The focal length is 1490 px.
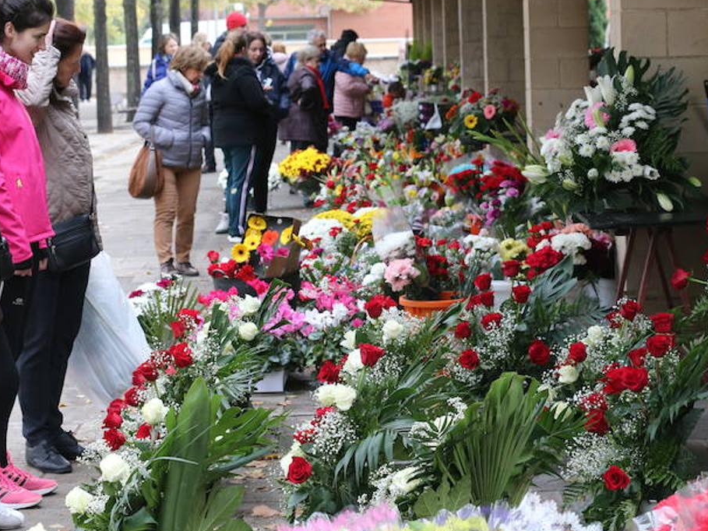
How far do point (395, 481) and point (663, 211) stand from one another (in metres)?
2.73

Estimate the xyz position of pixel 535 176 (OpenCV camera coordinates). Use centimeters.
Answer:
(84, -41, 692)

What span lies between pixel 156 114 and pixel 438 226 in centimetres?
269

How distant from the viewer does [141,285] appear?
11330 millimetres

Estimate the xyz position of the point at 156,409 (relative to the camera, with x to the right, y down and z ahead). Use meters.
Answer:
(-0.67, 0.49, 5.00)

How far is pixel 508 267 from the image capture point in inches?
253

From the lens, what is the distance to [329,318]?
7.83 m

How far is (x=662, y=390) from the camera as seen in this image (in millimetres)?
4932

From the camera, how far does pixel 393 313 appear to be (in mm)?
5951

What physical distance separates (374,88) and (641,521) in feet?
63.0

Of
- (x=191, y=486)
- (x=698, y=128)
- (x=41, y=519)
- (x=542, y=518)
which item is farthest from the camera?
(x=698, y=128)

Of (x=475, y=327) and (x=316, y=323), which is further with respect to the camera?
(x=316, y=323)

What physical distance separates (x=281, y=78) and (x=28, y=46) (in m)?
9.82

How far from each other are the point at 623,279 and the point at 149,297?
8.01 feet

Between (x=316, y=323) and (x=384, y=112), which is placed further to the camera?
(x=384, y=112)

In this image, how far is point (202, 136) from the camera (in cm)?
1123

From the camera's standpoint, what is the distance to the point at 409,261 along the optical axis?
7616 millimetres

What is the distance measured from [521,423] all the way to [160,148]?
6.86 metres

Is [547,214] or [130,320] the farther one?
[547,214]

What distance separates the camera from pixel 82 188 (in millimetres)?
6364

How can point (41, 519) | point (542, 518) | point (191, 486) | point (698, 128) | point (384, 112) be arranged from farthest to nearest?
point (384, 112)
point (698, 128)
point (41, 519)
point (191, 486)
point (542, 518)

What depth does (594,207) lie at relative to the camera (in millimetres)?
6666

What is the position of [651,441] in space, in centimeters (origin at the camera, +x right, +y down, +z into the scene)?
(100, 59, 499)
